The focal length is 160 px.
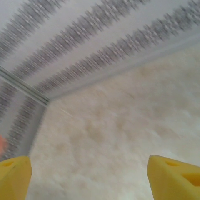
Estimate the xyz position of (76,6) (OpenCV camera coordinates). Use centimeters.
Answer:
(-6.9, -27.5, 47.8)

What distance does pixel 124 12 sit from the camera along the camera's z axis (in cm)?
47.3

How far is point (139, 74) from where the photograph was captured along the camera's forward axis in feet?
1.83

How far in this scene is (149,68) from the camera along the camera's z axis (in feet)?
1.79

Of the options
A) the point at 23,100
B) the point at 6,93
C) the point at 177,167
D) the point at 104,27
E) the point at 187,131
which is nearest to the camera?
the point at 177,167

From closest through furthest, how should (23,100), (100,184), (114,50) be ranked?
1. (100,184)
2. (114,50)
3. (23,100)

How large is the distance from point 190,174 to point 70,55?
0.62 m

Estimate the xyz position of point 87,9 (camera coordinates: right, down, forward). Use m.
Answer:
(-0.036, -0.266, 0.481)

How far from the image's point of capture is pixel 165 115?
41.9cm

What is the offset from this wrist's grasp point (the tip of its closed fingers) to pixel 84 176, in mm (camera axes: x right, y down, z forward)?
(-41, 188, 381)

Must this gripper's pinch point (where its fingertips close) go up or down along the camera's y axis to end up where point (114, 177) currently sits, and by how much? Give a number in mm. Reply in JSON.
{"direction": "down", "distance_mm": 158}

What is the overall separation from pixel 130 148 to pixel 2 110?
638mm

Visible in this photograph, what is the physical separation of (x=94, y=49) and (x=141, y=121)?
310mm

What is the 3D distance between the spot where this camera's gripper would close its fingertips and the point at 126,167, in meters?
0.35

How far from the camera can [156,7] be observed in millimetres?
450

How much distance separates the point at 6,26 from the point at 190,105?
640 mm

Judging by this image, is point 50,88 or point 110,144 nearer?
point 110,144

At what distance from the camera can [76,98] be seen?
726 millimetres

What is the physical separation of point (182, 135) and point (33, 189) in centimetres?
54.0

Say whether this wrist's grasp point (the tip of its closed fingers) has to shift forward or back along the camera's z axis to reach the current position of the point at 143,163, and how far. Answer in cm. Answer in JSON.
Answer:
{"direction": "forward", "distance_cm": 29.4}

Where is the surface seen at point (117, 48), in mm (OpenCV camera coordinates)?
(61, -179, 580)

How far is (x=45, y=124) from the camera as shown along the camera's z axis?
2.567 feet

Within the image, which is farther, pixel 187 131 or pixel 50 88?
pixel 50 88

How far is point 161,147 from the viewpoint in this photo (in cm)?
38.2

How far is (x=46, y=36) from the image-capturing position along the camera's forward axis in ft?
1.91

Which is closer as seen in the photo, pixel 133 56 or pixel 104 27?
pixel 104 27

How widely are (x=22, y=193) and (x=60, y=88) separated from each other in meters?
0.78
